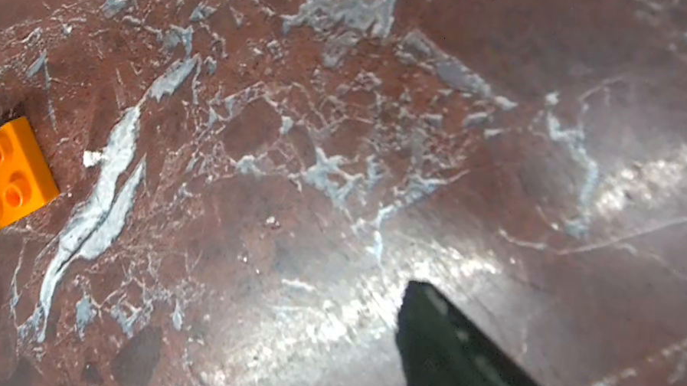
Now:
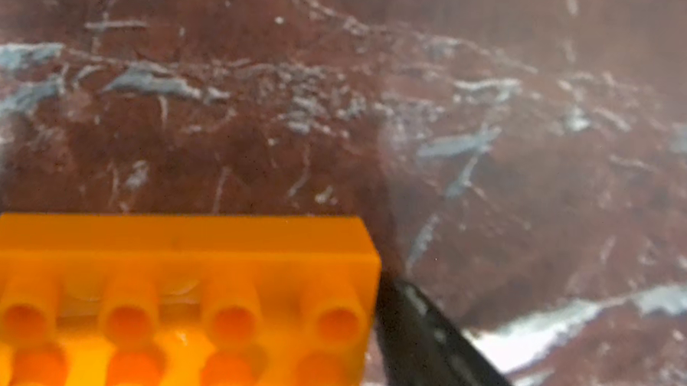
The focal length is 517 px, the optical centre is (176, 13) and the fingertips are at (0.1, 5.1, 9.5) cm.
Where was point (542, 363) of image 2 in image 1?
[138, 152]
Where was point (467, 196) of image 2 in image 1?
[53, 84]
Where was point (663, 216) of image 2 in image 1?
[128, 46]
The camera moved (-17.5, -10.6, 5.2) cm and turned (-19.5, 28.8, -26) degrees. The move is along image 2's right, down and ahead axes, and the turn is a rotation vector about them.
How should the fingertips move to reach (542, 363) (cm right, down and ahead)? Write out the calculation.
Match in image 1: (138, 152)
Lens distortion: small
Corrected for the turn = (138, 152) rotated by (19.5, -28.8, 26) degrees = (-177, -119)
Parallax in x = -177 - 542 = -719 px
Pixels from centre = -177 - 176 = -353 px
Depth = (focal length * move right - pixels from centre * move ahead) / parallax = (517 * (-17.5) - (-353) * 5.2) / (-719) = (-9047.5 - (-1835.6)) / (-719) = -7211.9 / (-719) = 10.0 cm
Right of the camera: about 7.1 cm
Down from the camera: about 6.3 cm
From the fingertips = (right, down, depth) - fingertips = (7.1, 6.3, 10.0) - (0.1, 5.1, 9.5) = (7.0, 1.2, 0.5) cm
Is that point where the fingertips would close? no
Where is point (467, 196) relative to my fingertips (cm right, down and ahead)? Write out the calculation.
Match in image 1: (53, 84)
Lens distortion: small
Corrected for the turn = (53, 84) rotated by (19.5, -28.8, 26) degrees = (-277, -257)
Parallax in x = -277 - 467 = -744 px
Pixels from centre = -277 - 176 = -453 px
Depth = (focal length * move right - pixels from centre * move ahead) / parallax = (517 * (-17.5) - (-453) * 5.2) / (-744) = (-9047.5 - (-2355.6)) / (-744) = -6691.9 / (-744) = 9.0 cm
Right of the camera: about 5.1 cm
Down from the camera: about 3.0 cm
From the fingertips = (right, down, depth) - fingertips = (5.1, 3.0, 9.0) - (0.1, 5.1, 9.5) = (5.0, -2.1, -0.5) cm
Is that point where the fingertips would close? no
